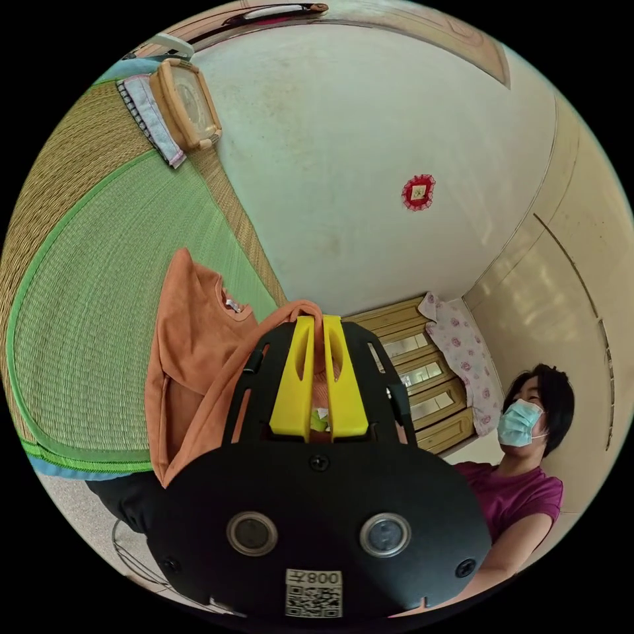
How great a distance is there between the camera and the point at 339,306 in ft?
8.536

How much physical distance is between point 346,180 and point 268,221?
2.116 ft

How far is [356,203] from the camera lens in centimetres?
125.9

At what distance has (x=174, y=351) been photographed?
1.080ft

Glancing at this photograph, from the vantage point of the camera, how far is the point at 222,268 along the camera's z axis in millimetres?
735

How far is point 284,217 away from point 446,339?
2.627 meters

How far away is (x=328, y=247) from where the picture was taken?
1621mm

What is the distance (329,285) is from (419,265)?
3.978 feet

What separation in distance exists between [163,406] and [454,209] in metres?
2.400

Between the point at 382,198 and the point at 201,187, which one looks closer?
the point at 201,187

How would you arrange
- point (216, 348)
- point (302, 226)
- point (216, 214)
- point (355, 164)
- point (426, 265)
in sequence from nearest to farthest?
1. point (216, 348)
2. point (216, 214)
3. point (355, 164)
4. point (302, 226)
5. point (426, 265)

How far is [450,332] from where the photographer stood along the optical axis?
2.404m

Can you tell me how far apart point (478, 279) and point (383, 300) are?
2222 millimetres

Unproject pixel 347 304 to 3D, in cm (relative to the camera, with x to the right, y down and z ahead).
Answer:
(38.4, -24.3, 260.8)

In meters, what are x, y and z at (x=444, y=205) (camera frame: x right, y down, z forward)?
(1.198, -1.121, 1.323)

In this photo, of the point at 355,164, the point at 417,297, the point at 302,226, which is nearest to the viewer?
the point at 355,164

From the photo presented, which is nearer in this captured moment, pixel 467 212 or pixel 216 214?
pixel 216 214

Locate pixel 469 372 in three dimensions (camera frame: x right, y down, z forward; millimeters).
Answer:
(2102, 714, 2031)

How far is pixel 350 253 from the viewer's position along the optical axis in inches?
68.41

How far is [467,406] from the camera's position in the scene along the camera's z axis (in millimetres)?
1935

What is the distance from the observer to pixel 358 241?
63.76 inches

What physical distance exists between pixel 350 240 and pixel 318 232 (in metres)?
0.331
